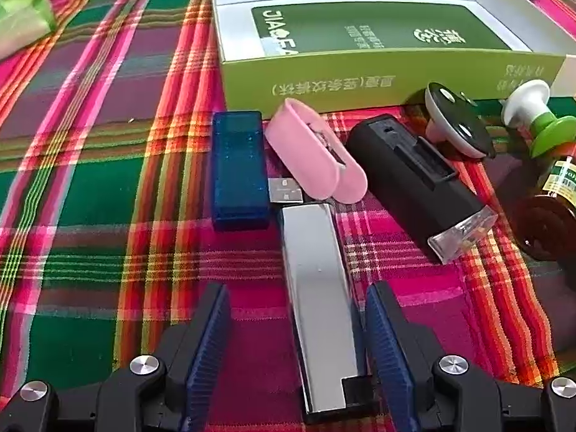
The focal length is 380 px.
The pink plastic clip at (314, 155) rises 25 mm from the tabletop.
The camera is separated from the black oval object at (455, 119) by 158 mm.
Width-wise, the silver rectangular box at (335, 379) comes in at 20 mm.
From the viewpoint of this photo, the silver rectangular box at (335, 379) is 105 mm away.
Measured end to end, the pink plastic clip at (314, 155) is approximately 48 mm.
